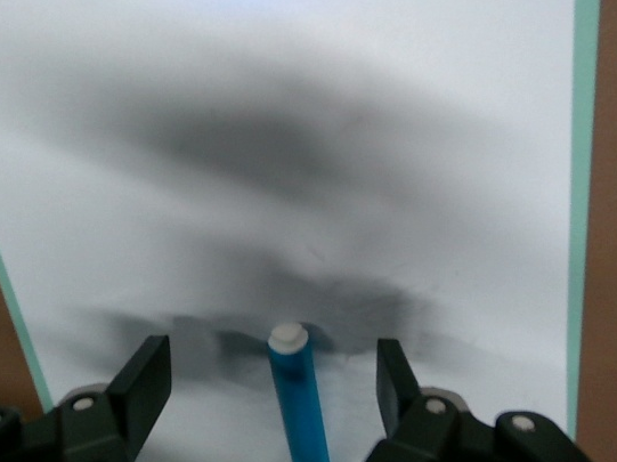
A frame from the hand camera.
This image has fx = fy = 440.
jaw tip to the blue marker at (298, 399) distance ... 0.8 in.
